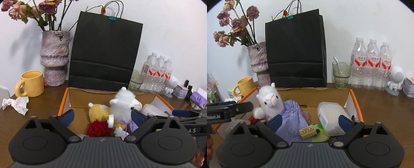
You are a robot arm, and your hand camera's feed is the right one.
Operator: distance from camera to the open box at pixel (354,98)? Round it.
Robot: 22 cm
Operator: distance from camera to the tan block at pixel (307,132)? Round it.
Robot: 18 cm
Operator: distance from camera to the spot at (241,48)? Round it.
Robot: 53 cm
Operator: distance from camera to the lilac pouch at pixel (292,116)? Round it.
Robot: 20 cm
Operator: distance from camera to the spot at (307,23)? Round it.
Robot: 27 cm
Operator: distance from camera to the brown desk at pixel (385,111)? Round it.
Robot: 26 cm
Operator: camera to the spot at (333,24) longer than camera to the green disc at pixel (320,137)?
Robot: Yes
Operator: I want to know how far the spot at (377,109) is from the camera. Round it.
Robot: 27 cm
